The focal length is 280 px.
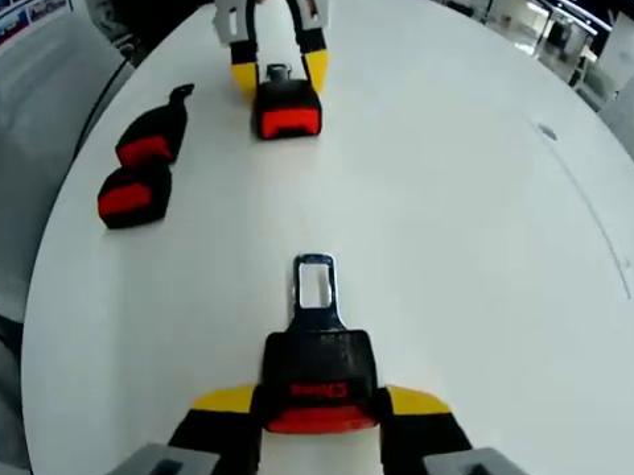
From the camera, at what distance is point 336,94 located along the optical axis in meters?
0.26

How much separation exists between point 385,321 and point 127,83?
45.9cm

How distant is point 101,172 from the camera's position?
200 millimetres

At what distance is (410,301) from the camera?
0.487ft

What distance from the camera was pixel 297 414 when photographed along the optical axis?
96mm

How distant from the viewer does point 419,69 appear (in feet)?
1.06

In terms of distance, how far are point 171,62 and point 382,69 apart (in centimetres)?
31.3

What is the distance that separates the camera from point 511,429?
106 millimetres

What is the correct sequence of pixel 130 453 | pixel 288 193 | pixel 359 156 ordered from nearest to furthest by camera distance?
pixel 130 453
pixel 288 193
pixel 359 156

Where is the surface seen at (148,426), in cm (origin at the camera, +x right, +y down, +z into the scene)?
(-9.0, 9.8, 10.3)

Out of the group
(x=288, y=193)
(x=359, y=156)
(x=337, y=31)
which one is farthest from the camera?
(x=337, y=31)

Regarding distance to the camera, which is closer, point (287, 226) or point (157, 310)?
point (157, 310)

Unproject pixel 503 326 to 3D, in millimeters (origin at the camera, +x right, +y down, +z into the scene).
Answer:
(118, 52, 141)

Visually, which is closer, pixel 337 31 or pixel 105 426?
pixel 105 426

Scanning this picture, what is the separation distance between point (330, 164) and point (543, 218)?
0.644ft

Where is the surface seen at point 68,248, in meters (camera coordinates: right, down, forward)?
(-0.196, 0.002, 0.157)

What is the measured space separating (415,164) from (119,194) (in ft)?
0.70

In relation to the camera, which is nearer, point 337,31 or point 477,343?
point 477,343

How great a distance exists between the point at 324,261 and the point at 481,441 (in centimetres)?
14.1

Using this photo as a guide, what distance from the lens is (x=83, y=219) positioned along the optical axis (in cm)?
17.1

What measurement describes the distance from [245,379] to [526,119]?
1.483ft

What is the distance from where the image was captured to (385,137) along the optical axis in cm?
22.3

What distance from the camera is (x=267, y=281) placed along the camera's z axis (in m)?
0.15
